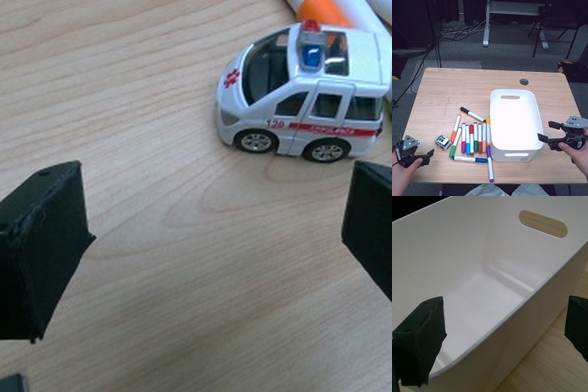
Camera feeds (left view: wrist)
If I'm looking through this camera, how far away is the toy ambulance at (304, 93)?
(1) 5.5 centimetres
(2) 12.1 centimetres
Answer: (2)
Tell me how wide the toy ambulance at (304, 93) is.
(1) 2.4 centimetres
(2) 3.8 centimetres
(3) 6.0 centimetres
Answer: (3)
